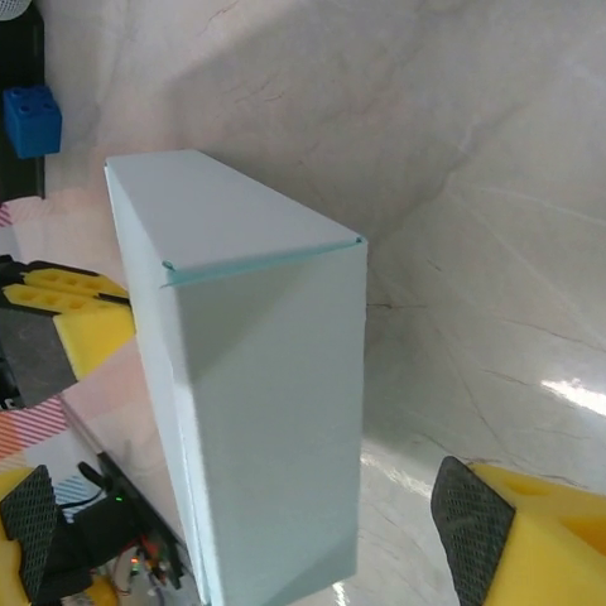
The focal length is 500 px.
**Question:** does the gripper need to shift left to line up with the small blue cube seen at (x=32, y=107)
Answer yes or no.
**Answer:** yes

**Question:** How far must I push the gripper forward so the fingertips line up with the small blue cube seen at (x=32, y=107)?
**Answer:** 0.31 m

